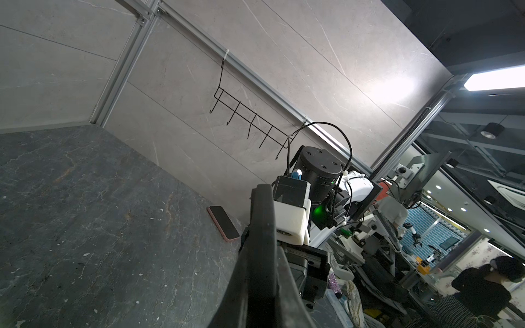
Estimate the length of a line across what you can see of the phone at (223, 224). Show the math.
Physical span: about 14.8 cm
Opposite edges: (212, 205), (233, 240)
Span in pixels = sqrt((233 - 212)^2 + (240 - 205)^2) = 41 px
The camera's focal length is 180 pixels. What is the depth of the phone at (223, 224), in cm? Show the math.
Distance = focal length * physical span / span in pixels = 180 * 14.8 / 41 = 65.0 cm
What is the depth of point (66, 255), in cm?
33.2
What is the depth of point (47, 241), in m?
0.329
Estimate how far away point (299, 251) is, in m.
0.202
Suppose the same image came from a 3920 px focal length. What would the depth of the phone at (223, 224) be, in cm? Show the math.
Distance = focal length * physical span / span in pixels = 3920 * 14.8 / 41 = 1415.0 cm
